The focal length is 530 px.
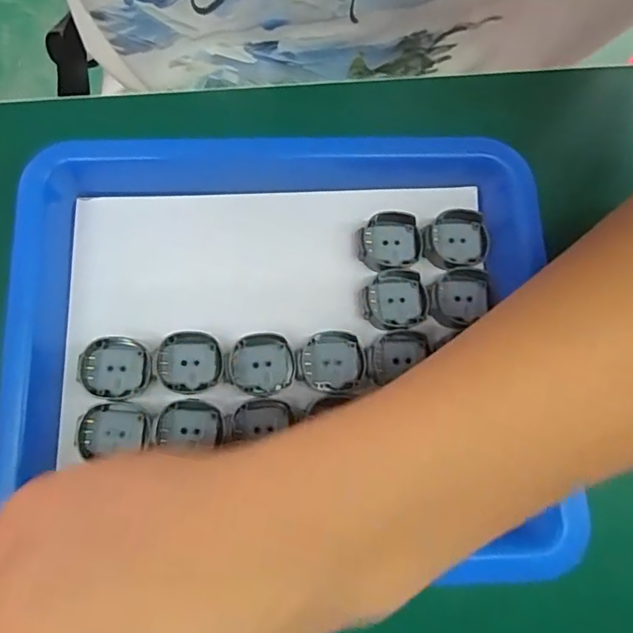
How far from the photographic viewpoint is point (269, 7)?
0.242 meters

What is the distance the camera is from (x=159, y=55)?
251 millimetres

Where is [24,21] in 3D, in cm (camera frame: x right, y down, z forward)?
(-63.2, -64.1, 102.7)

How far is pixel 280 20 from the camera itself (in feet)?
0.815

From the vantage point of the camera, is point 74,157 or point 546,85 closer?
point 74,157

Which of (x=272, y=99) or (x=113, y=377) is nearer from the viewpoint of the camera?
(x=113, y=377)

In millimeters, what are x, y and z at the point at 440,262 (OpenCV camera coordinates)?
(54, -26, 243)

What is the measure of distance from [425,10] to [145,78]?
5.64 inches

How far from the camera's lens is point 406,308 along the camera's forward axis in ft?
0.771

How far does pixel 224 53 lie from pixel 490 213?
6.08 inches

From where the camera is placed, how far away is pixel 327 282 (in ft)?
0.779

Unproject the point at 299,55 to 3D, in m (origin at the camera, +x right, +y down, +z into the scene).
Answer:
(-0.010, -0.139, 0.267)

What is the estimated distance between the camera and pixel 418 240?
0.783 feet

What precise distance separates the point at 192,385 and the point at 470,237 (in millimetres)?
138

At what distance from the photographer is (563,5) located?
0.242m

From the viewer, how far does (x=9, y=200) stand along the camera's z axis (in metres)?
0.270

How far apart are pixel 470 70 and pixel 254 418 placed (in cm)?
21.5

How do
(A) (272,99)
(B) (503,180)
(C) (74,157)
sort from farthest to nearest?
(A) (272,99) → (B) (503,180) → (C) (74,157)

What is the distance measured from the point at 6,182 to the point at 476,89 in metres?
0.261

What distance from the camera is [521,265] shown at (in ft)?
0.756

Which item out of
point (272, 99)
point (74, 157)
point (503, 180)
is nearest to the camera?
point (74, 157)

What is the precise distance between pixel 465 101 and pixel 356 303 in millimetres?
137

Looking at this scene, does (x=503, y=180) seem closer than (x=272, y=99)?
Yes
